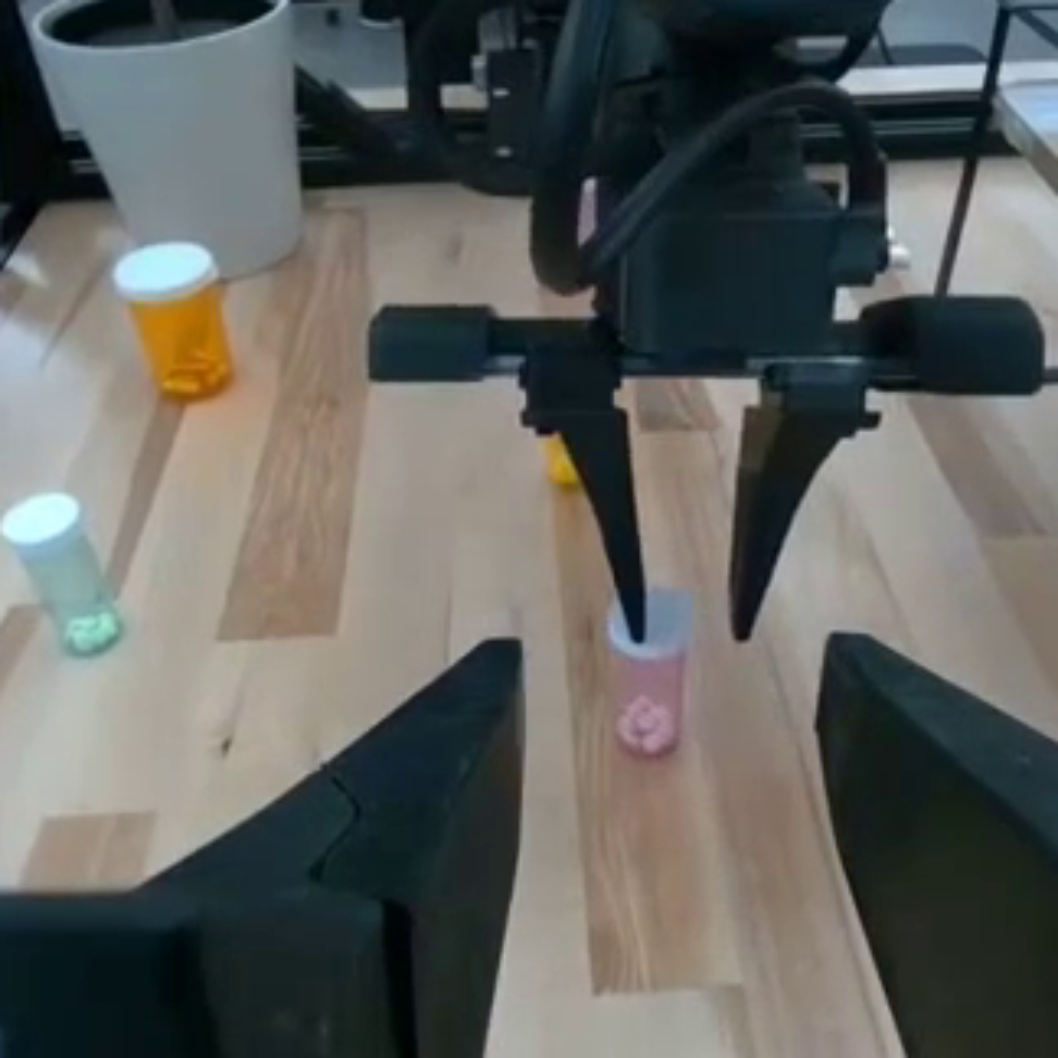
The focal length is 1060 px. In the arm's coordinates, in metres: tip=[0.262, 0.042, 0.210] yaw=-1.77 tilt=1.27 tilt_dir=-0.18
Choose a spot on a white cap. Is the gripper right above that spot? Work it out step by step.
White cap: pixel (661, 625)
Where the gripper would land: below the image
Gap right in the image ≈ 0.007 m
Gap up in the image ≈ 0.162 m
Image right, in the arm's axes = (cos(yaw), sin(yaw)) = (cos(-1.77), sin(-1.77)) = (-0.198, -0.980)
Image up, in the arm's axes = (-sin(yaw), cos(yaw)) = (0.980, -0.198)
Move = gap right × image right + gap up × image up = 0.007 × (-0.198, -0.980) + 0.162 × (0.980, -0.198) = (0.157, -0.039) m
New position = tip + move = (0.262, 0.042) + (0.157, -0.039) = (0.419, 0.003) m
Length of the move = √(0.157² + (-0.039)²) = 0.162 m
Lined up (within 0.02 m)? 0.162 ≥ 0.02, so no
